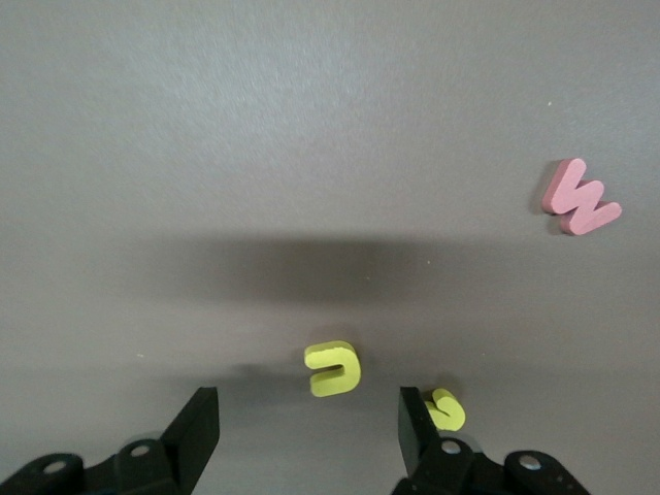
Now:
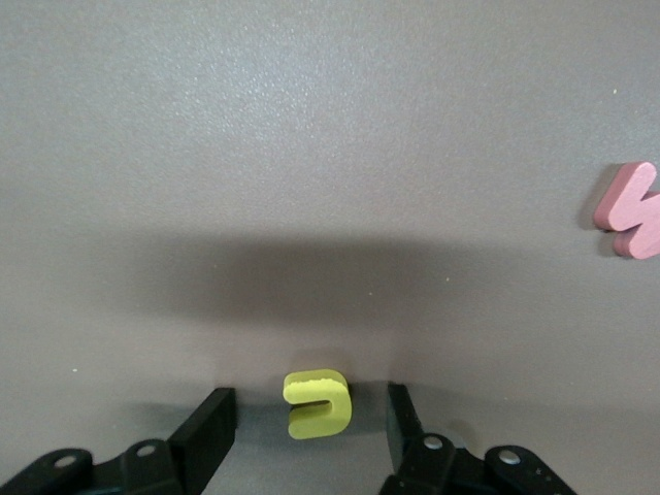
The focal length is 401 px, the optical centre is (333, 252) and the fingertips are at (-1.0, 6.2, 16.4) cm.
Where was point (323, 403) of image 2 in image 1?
[337, 367]
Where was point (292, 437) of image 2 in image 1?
[314, 396]
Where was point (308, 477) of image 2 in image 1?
[330, 428]
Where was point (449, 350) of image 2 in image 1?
[435, 319]
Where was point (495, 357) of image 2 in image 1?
[474, 322]
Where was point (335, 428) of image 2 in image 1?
[349, 386]
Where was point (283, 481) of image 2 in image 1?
[309, 433]
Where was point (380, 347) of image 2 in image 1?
[379, 320]
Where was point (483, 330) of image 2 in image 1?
[461, 301]
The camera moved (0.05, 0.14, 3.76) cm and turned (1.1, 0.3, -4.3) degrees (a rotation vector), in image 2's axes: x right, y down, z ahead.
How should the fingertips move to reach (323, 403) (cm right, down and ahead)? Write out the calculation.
In image 1: (337, 367)
Lens distortion: small
With the camera's turn undone = (337, 367) rotated by (-1.1, -0.3, 4.3) degrees = (326, 375)
Shift in y = 375 - 403 = -28 px
Pixels from centre = 375 - 252 = 123 px
Depth = (focal length · move down - pixels from centre · move ahead) / shift = (401 · 0.14 - 123 · 3.76) / (-28) = (56.14 - 462.48) / (-28) = -406.34 / (-28) = 14.5 cm
Right of the camera = (x - centre x) · depth / focal length = (323 - 333) · 14.5 / 401 = -0.4 cm
Down from the camera = (y - centre y) · depth / focal length = (403 - 252) · 14.5 / 401 = 5.5 cm
From the fingertips = (right, down, depth) - fingertips = (-0.4, 5.5, 14.5) - (-1.0, 6.2, 16.4) = (0.6, -0.7, -1.9) cm
Between the fingers? yes
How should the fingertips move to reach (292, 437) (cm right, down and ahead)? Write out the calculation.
In image 1: (314, 396)
Lens distortion: small
With the camera's turn undone = (314, 396) rotated by (-1.1, -0.3, 4.3) degrees = (301, 403)
Shift in y = 403 - 437 = -34 px
Pixels from centre = 403 - 252 = 151 px
Depth = (focal length · move down - pixels from centre · move ahead) / shift = (401 · 0.14 - 151 · 3.76) / (-34) = (56.14 - 567.76) / (-34) = -511.62 / (-34) = 15.0 cm
Right of the camera = (x - centre x) · depth / focal length = (292 - 333) · 15.0 / 401 = -1.5 cm
Down from the camera = (y - centre y) · depth / focal length = (437 - 252) · 15.0 / 401 = 6.9 cm
From the fingertips = (right, down, depth) - fingertips = (-1.5, 6.9, 15.0) - (-1.0, 6.2, 16.4) = (-0.5, 0.7, -1.4) cm
Between the fingers? yes
